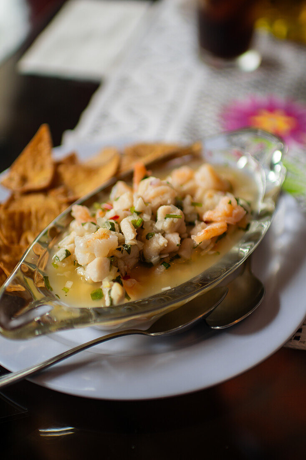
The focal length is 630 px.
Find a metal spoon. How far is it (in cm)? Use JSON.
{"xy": [237, 299], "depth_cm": 41.2}
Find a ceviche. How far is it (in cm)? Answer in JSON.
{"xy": [147, 234], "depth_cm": 41.8}
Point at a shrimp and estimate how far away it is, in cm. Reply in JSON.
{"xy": [226, 211], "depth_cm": 43.1}
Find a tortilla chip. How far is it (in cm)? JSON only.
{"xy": [155, 153], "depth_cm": 52.3}
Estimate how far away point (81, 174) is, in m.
0.516
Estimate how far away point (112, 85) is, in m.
0.683
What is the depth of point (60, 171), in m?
0.518
